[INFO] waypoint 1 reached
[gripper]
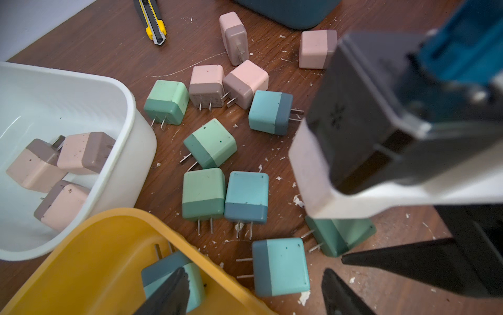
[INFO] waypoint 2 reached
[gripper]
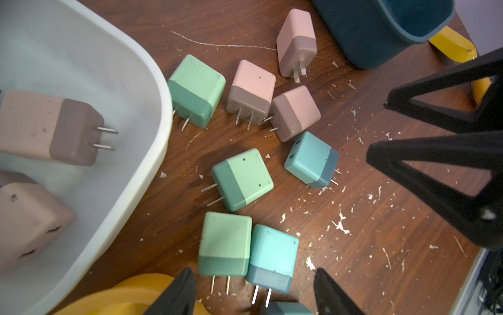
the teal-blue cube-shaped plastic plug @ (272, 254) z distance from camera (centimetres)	15.2
